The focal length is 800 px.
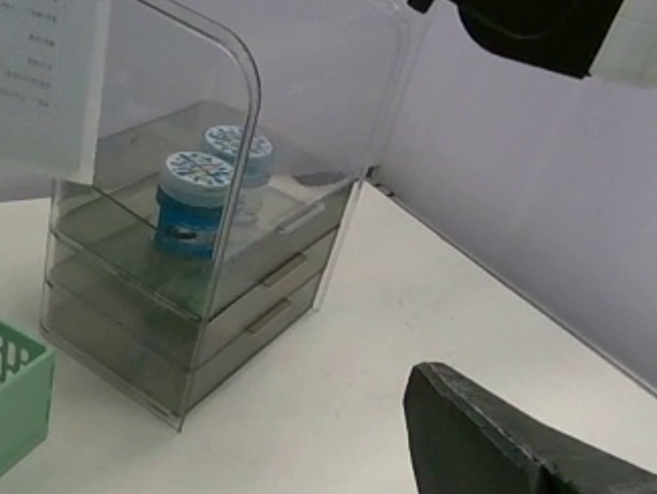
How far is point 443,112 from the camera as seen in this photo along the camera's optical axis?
112.5cm

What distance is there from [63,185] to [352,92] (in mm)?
270

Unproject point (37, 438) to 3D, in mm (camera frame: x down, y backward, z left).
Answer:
(144, -569, 219)

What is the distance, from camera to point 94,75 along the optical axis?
16.19 inches

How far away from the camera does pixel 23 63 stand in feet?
1.316

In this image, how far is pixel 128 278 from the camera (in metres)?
0.597

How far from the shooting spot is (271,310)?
2.344 ft

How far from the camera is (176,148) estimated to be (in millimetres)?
552

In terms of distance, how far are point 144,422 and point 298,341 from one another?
200mm

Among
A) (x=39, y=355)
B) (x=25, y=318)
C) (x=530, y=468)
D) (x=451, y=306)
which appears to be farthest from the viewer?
(x=451, y=306)

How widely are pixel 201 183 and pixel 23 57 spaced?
19.2cm

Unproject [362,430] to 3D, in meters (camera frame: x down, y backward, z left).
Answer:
(0.160, -0.699, -0.029)

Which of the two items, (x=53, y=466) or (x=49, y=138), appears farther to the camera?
(x=53, y=466)

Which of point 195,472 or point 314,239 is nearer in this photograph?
point 195,472

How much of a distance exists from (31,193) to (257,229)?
393mm

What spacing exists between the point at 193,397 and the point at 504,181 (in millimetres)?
579

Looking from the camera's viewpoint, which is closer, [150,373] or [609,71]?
[609,71]

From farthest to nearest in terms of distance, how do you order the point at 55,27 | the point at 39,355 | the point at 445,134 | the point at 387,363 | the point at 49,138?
the point at 445,134 → the point at 387,363 → the point at 39,355 → the point at 49,138 → the point at 55,27

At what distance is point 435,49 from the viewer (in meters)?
1.123

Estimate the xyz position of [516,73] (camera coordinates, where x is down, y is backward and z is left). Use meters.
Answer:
(-0.213, -1.037, -0.229)

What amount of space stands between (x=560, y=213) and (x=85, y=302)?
614 mm

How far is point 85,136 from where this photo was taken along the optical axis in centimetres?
42.8

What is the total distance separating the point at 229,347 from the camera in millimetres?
657
